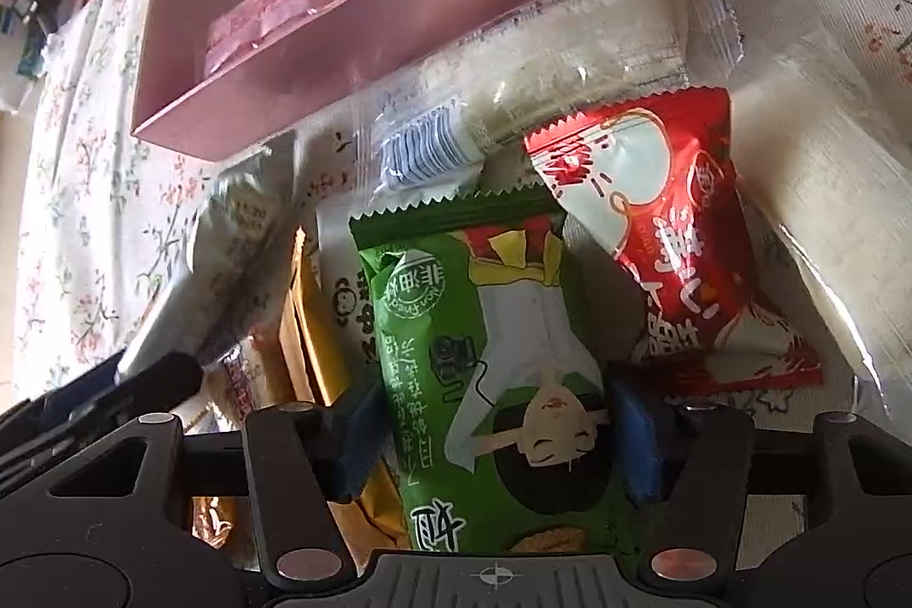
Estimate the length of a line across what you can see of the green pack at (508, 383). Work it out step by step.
Physical size ≈ 4.0 cm
Edge pixels: (391, 405), (598, 367)
Apparent size = √((598 − 391)² + (405 − 367)²) = 210 px
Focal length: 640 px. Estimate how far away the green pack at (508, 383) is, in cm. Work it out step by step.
Distance from the camera = focal length × physical size / apparent size = 640 × 4.0 / 210 = 12.2 cm
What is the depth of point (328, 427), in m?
0.09
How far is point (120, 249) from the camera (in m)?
0.30
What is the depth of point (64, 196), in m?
0.35
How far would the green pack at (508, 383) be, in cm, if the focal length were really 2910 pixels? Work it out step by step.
Distance from the camera = focal length × physical size / apparent size = 2910 × 4.0 / 210 = 55.4 cm
